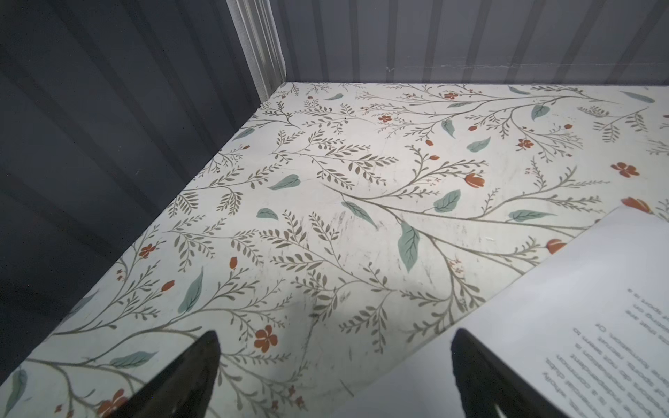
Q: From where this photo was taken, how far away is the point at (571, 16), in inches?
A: ~10.9 in
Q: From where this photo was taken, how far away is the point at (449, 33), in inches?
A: ~12.7 in
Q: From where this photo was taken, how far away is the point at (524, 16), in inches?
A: ~11.3 in
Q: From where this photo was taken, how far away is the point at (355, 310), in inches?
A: ~5.9 in
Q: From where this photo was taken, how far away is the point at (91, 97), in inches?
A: ~8.4 in
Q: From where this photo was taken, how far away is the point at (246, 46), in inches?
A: ~14.9 in
